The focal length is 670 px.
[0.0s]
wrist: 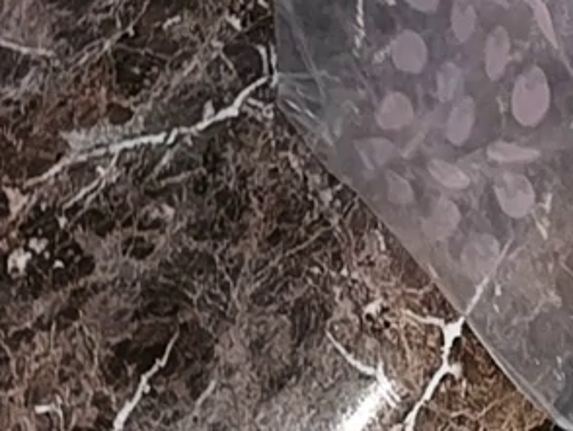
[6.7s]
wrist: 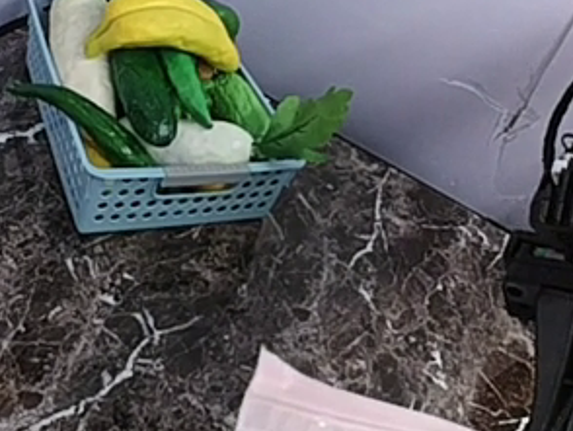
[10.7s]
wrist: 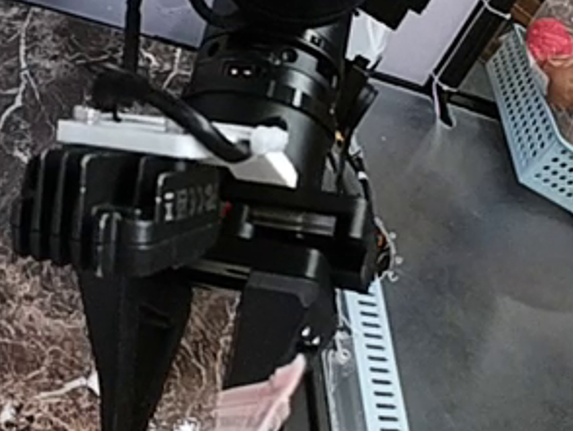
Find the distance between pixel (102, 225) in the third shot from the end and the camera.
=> about 37.7 cm
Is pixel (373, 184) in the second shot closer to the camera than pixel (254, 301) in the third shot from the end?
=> no
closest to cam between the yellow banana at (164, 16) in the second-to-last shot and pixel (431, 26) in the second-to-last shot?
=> the yellow banana at (164, 16) in the second-to-last shot
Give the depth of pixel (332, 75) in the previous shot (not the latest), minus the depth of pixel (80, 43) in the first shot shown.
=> 46.2 cm
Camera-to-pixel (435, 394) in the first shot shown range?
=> about 44.1 cm
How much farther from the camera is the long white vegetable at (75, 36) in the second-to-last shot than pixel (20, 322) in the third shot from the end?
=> 23.9 cm
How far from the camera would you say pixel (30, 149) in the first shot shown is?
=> about 36.9 cm
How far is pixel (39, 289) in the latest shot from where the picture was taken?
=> about 44.8 cm
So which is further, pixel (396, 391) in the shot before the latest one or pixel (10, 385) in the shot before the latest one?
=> pixel (396, 391) in the shot before the latest one
